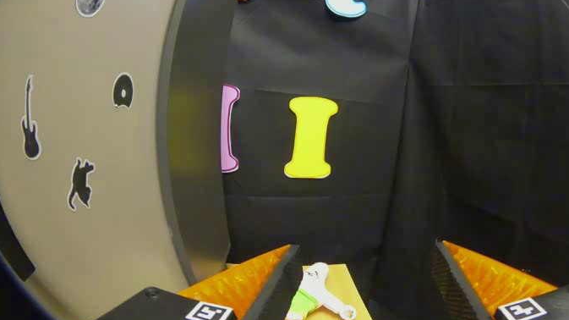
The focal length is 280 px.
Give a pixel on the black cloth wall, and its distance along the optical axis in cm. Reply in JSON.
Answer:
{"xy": [564, 103], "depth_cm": 12.6}

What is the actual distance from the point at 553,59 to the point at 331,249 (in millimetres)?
404

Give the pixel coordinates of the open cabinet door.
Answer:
(91, 95)

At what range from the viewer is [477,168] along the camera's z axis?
0.755 ft

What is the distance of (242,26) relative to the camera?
1.028 ft

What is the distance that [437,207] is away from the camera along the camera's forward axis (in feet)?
0.98

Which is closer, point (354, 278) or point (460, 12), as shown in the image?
point (460, 12)

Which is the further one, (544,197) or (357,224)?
(357,224)

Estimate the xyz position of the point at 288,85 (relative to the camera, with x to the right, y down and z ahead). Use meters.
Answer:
(0.003, -0.107, 0.338)

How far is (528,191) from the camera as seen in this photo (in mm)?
167

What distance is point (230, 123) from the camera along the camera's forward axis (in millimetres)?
342

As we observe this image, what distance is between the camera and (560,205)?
134mm

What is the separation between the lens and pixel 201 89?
206 millimetres

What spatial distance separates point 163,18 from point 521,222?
33.2 centimetres

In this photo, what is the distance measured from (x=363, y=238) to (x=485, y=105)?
0.29m

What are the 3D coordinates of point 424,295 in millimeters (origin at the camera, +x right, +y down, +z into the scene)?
(185, 237, 321)

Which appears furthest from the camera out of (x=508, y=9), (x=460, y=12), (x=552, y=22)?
(x=460, y=12)

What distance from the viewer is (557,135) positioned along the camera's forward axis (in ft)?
0.45
